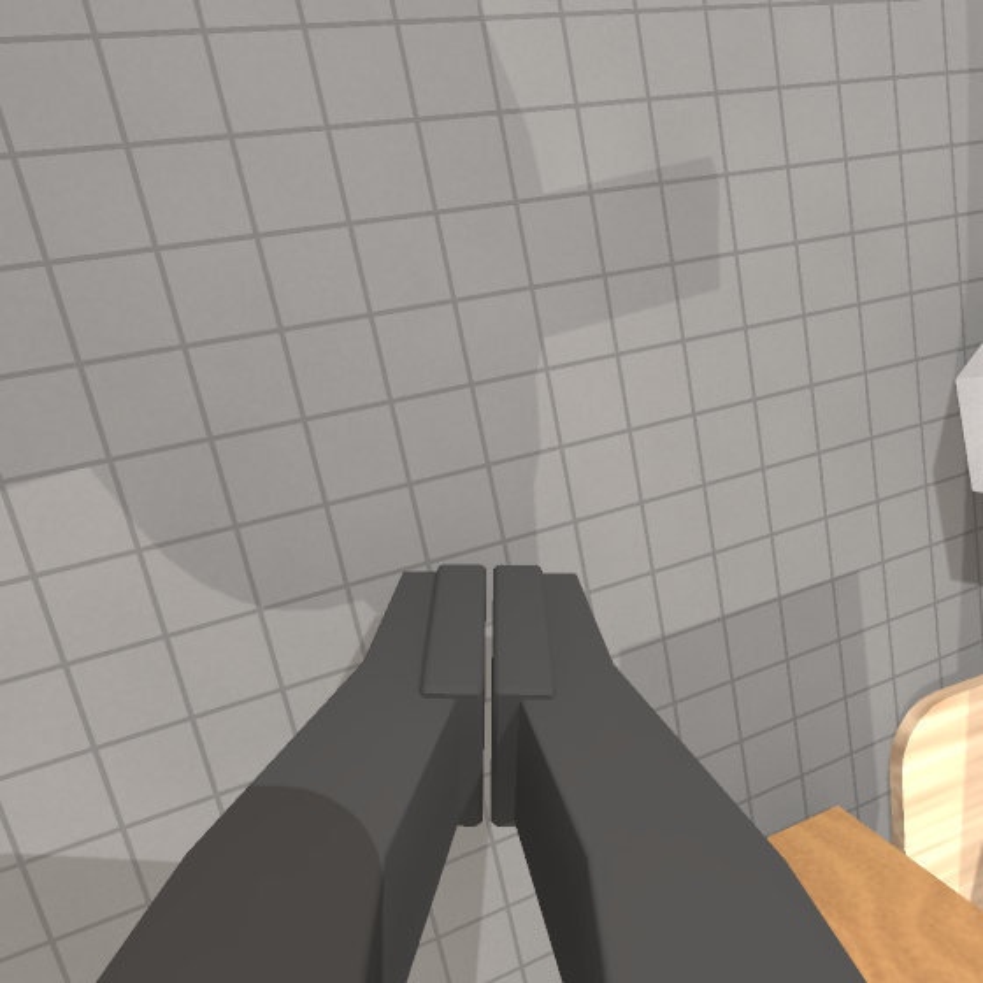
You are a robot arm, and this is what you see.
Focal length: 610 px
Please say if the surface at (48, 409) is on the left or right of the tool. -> left
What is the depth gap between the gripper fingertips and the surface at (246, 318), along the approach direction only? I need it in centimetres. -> 1.6 cm
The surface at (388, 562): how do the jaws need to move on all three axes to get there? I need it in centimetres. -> left 1.4 cm / up 0.5 cm / forward 0.9 cm
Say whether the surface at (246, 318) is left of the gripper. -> yes
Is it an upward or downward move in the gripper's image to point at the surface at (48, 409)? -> up
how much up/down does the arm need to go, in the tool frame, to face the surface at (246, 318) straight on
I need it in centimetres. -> up 3.7 cm
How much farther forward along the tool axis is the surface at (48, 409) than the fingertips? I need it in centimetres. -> 0.5 cm
